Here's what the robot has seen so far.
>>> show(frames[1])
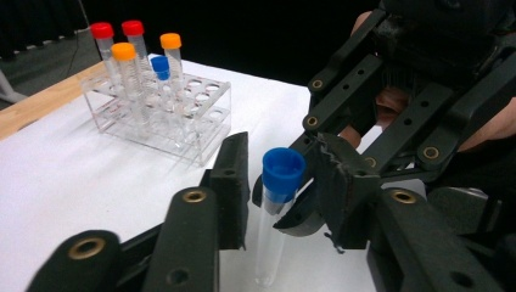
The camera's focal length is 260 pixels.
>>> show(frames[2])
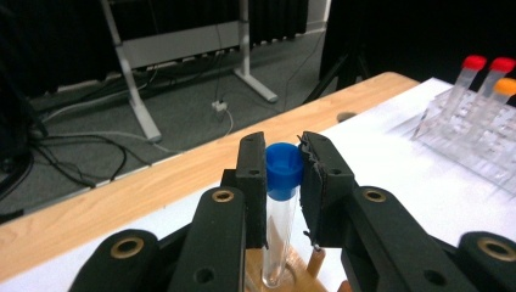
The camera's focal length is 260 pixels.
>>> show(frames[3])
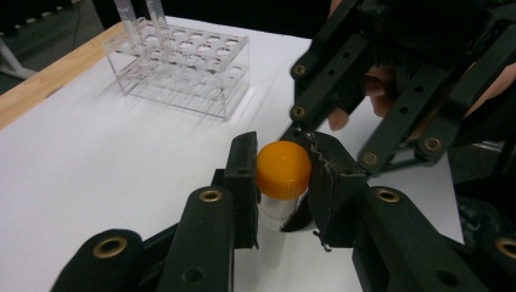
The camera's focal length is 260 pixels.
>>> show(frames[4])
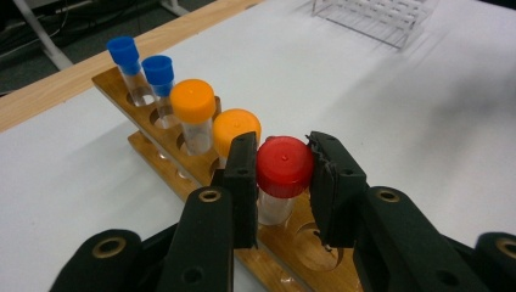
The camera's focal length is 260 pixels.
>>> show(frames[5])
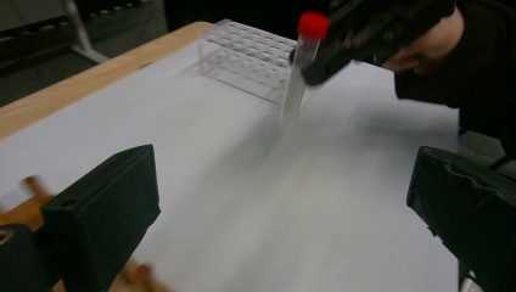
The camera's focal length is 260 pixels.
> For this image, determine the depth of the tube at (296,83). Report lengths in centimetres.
23cm.
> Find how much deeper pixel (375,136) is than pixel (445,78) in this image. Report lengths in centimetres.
11cm.
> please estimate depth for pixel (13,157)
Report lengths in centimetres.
30cm.
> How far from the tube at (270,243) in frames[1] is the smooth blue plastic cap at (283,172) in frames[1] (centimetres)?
5cm.
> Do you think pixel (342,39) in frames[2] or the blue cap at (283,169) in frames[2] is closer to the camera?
The blue cap at (283,169) in frames[2].
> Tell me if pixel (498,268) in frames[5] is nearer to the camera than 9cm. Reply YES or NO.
YES.
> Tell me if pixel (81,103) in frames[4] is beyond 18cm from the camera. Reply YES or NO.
YES.
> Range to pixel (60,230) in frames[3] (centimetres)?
23cm.
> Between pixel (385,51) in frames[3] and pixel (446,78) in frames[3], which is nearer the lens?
Pixel (446,78) in frames[3].
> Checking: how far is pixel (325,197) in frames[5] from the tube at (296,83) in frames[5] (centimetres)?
14cm.
